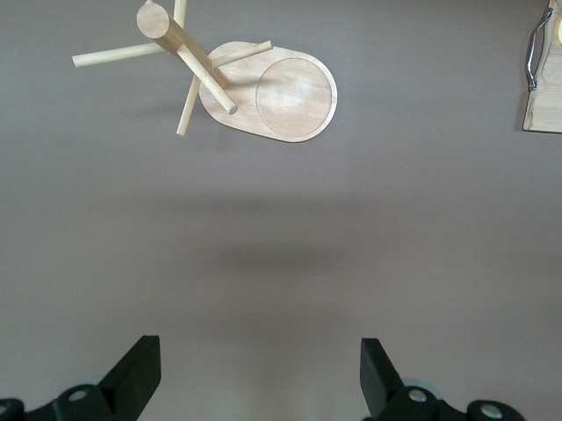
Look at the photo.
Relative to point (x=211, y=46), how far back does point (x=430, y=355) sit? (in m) ~0.123 m.
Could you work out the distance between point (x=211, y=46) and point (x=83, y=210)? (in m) ~0.343 m.
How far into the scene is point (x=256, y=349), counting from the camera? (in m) ~0.635 m.
